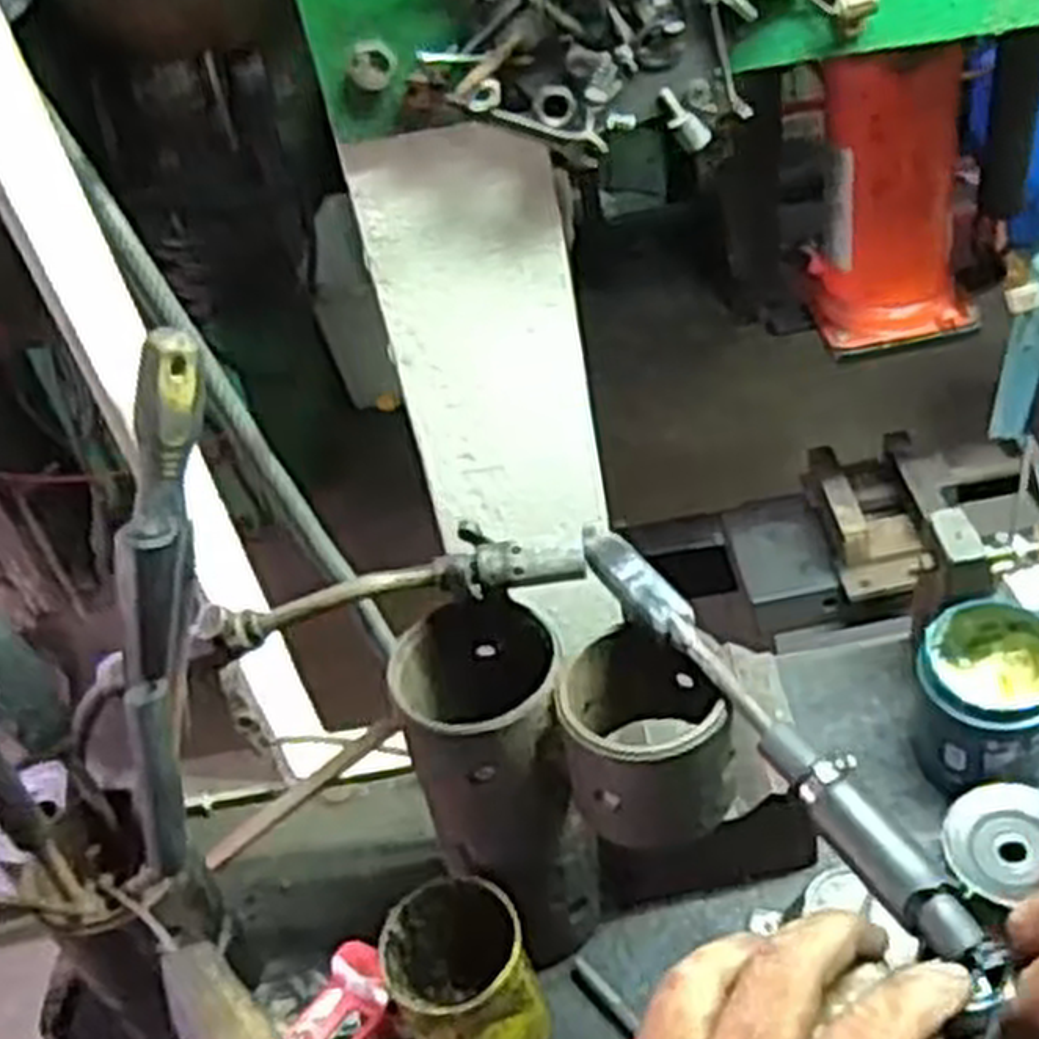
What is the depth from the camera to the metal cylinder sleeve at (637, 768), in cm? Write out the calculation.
Edge pixels: (628, 623), (628, 851)
Physical size parallel to the image plane ≈ 11.8 cm
Size in the image = 851 - 623 = 228 px
Focal length ≈ 1250 px
Distance = focal length * physical size / size in the image = 1250 * 11.8 / 228 = 64.7 cm
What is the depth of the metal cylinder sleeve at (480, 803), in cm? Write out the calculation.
Edge pixels: (465, 594), (539, 968)
Physical size parallel to the image plane ≈ 21.5 cm
Size in the image = sqrt((539 - 465)^2 + (968 - 594)^2) = 381 px
Distance = focal length * physical size / size in the image = 1250 * 21.5 / 381 = 70.5 cm
